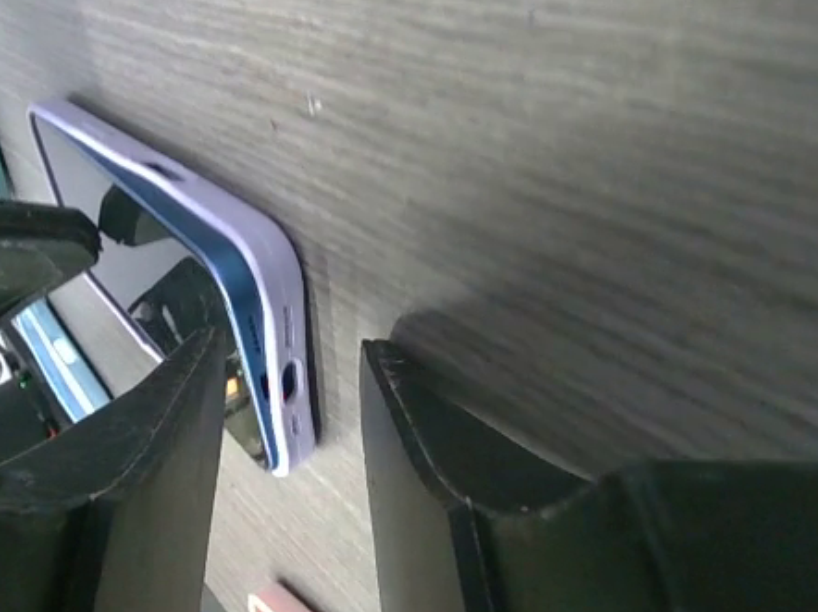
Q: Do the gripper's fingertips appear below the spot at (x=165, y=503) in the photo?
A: No.
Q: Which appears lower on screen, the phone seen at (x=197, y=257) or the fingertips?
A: The fingertips.
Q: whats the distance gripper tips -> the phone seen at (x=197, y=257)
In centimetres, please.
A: 3.2 centimetres.
